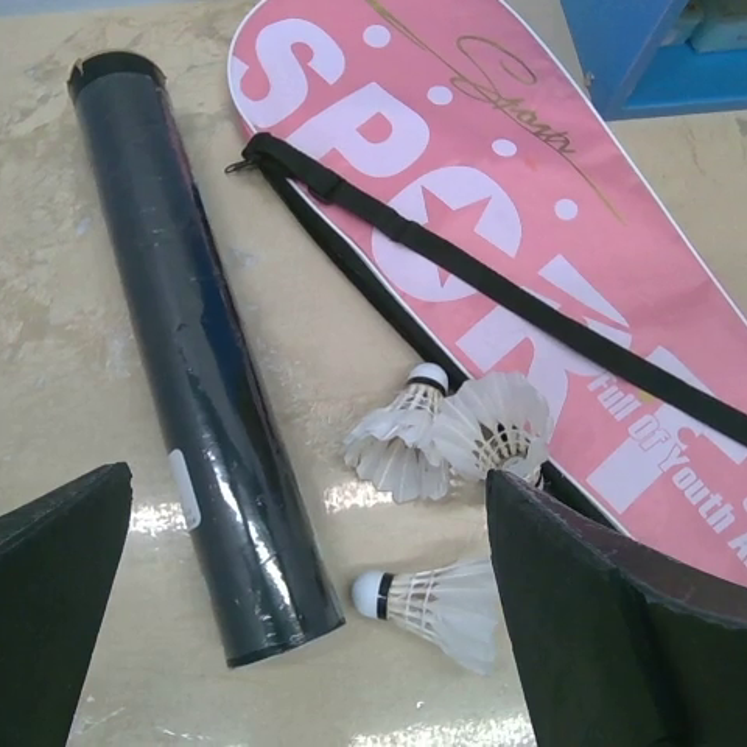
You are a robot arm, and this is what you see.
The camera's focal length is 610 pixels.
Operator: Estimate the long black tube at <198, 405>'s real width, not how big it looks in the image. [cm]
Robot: 5.8 centimeters
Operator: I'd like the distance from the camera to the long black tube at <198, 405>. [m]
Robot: 0.334 meters
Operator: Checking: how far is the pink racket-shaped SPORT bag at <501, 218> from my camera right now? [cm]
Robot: 41.3 centimeters
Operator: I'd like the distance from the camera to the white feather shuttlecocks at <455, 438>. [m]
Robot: 0.337 meters
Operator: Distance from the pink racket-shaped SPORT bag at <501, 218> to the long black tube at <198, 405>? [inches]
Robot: 9.4 inches
